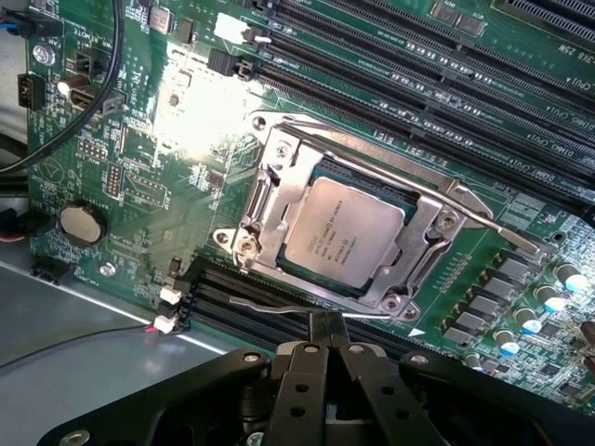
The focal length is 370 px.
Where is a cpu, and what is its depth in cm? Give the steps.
Position in the image: (343, 237)
Endpoints: (299, 213), (385, 253)
Size in the image = sqrt((385 - 299)**2 + (253 - 213)**2) = 95 px
Physical size ~ 3.9 cm
Distance from the camera = focal length * physical size / size in the image = 370 * 3.9 / 95 = 15.2 cm
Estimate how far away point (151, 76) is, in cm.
13.8
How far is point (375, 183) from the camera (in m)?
0.14
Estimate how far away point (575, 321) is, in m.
0.16
